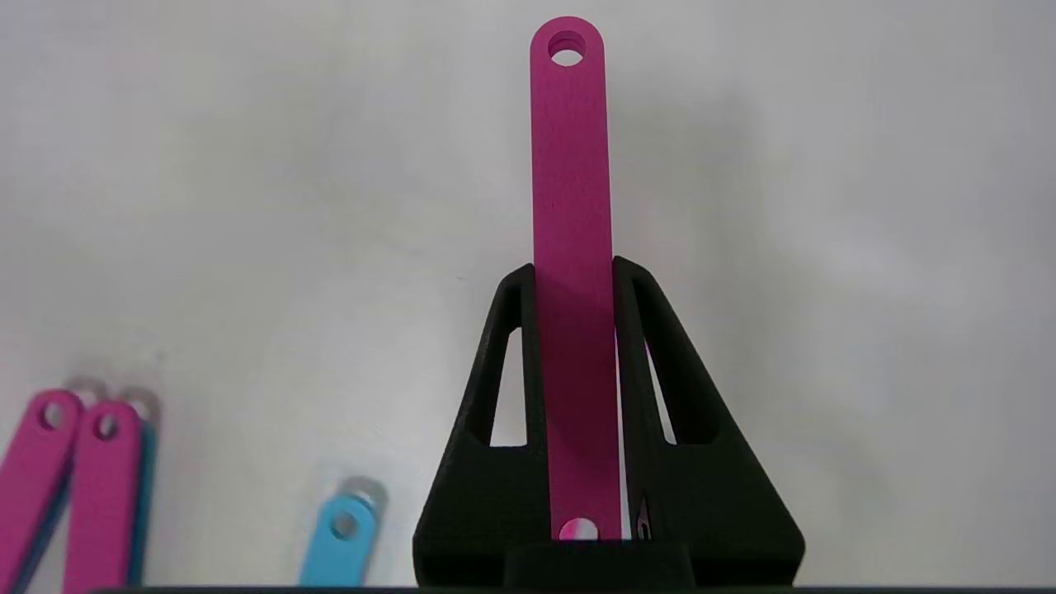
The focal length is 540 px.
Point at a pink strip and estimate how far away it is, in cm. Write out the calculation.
Location: (570, 124)
Endpoints: (535, 280), (611, 277)
Apparent span = √((611 − 535)² + (280 − 277)²) = 76 px
Real span ≈ 1.7 cm
Distance from the camera = focal length × real span / apparent span = 540 × 1.7 / 76 = 12.1 cm
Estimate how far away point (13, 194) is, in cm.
20.5
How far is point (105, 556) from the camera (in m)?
0.18
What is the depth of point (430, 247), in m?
0.20
